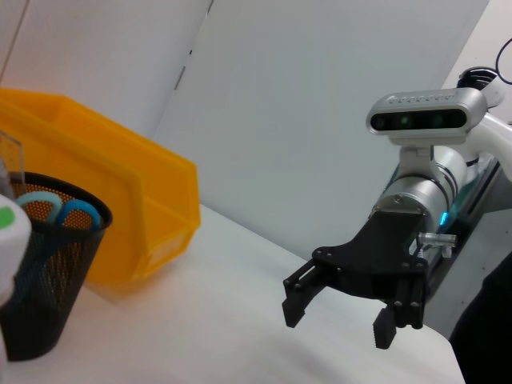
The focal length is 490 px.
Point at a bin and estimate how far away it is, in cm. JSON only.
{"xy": [129, 208], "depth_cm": 42.9}
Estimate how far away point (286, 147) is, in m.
0.838
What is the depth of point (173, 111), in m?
0.874
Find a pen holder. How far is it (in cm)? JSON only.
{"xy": [40, 297], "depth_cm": 32.4}
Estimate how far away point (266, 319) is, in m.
0.555
